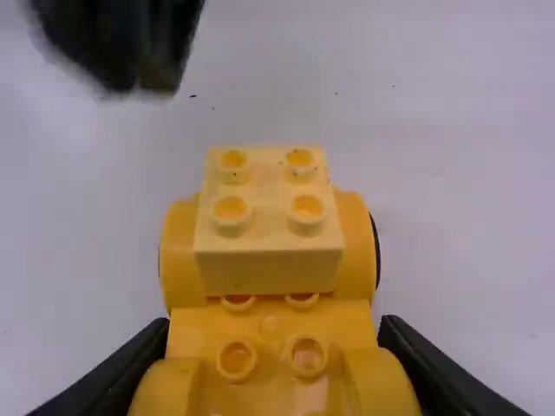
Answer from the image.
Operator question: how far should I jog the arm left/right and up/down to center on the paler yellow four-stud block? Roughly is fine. left: 0 centimetres, up: 4 centimetres
